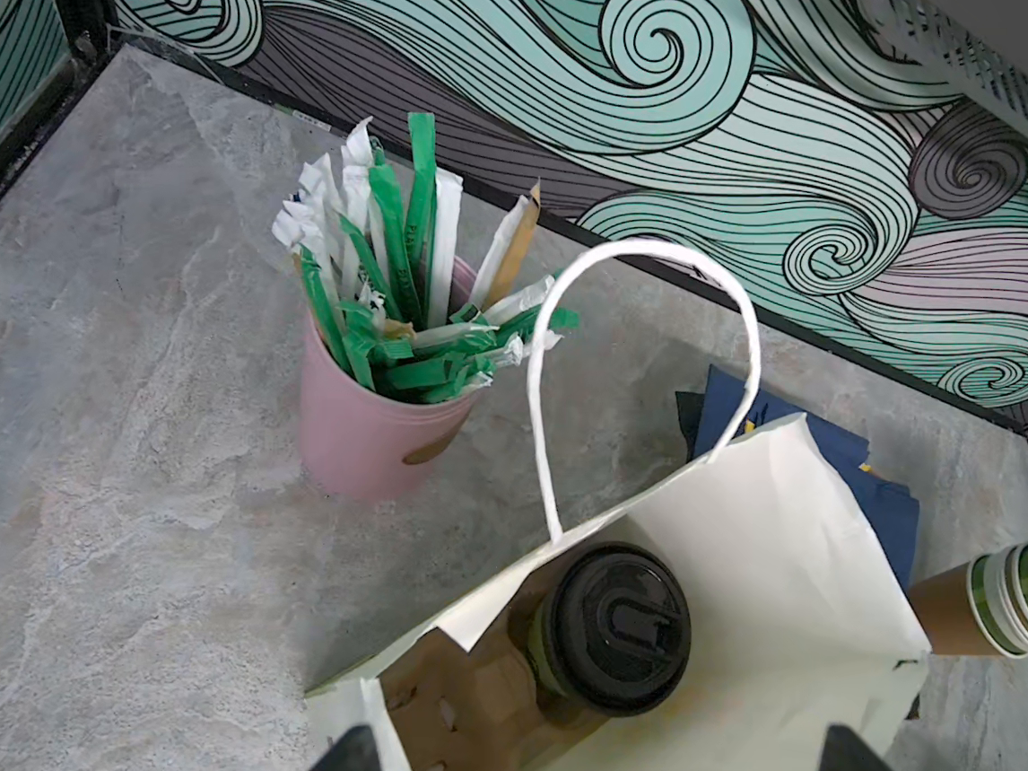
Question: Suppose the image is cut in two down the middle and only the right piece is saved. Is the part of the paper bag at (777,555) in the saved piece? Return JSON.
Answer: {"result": "yes"}

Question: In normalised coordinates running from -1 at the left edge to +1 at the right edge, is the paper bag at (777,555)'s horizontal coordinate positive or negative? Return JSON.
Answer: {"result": "positive"}

